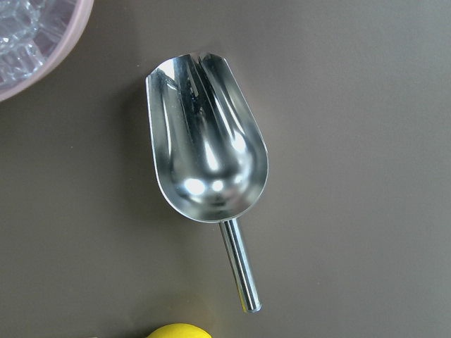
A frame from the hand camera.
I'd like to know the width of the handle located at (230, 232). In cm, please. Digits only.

1.6

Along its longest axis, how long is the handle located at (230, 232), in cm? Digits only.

9.1

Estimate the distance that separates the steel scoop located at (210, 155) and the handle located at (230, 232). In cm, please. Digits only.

7.1

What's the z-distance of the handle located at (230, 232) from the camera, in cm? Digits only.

28.9

